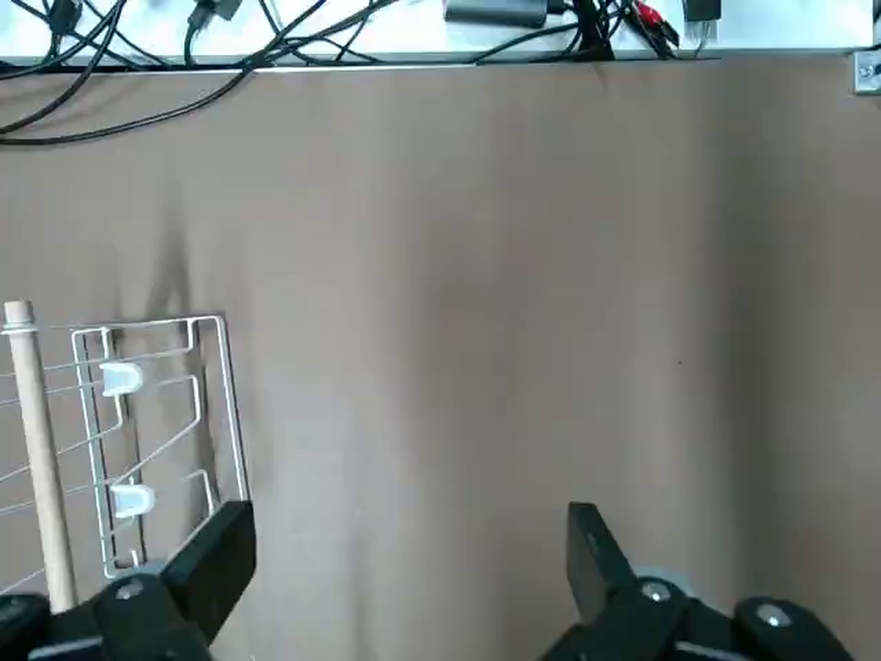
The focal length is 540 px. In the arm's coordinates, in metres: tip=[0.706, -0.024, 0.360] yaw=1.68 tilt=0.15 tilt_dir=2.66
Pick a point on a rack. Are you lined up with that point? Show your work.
Rack: pixel (152, 415)
Going straight down, the gripper lands at: (408, 391)
Offset right in the image ≈ -0.239 m
Offset up in the image ≈ -0.019 m
Image right, in the arm's axes = (cos(yaw), sin(yaw)) = (cos(1.68), sin(1.68)) = (-0.109, 0.994)
Image up, in the arm's axes = (-sin(yaw), cos(yaw)) = (-0.994, -0.109)
Move = offset right × image right + offset up × image up = -0.239 × (-0.109, 0.994) + (-0.019) × (-0.994, -0.109) = (0.045, -0.235) m
Goal = tip + move = (0.706, -0.024) + (0.045, -0.235) = (0.751, -0.259) m
Distance to move = √(0.045² + (-0.235)²) = 0.239 m
Lined up (within 0.02 m)? 0.239 ≥ 0.02, so no
